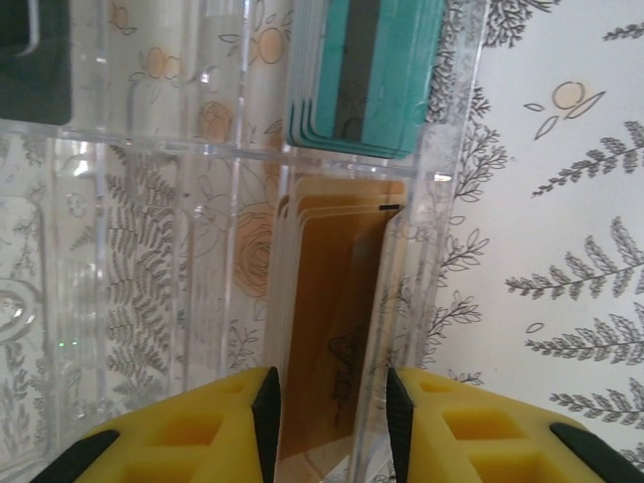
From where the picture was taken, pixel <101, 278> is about 21.3 centimeters away.
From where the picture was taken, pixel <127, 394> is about 21.7 centimeters away.
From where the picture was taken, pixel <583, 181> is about 10.9 centimeters away.
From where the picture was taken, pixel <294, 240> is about 8.9 centimeters away.
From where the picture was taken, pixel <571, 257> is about 11.3 centimeters away.
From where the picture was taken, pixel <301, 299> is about 9.3 centimeters away.
